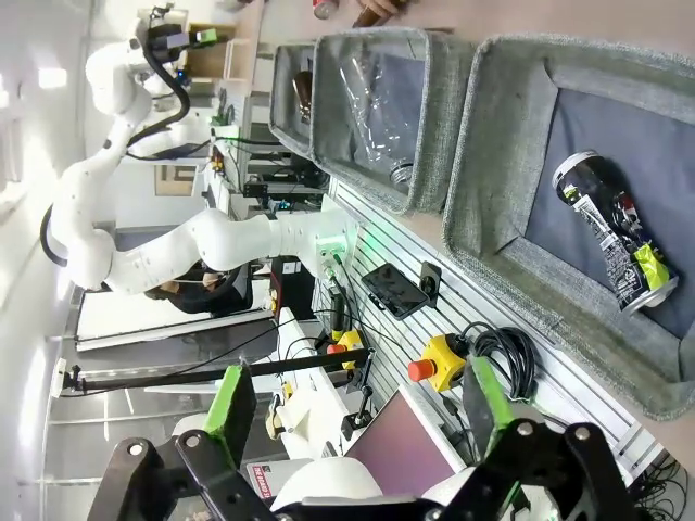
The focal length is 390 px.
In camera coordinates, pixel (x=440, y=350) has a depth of 0.67 meters.
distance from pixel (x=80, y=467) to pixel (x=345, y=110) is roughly 3.49 meters
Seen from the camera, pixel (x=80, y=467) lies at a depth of 2.47 meters.
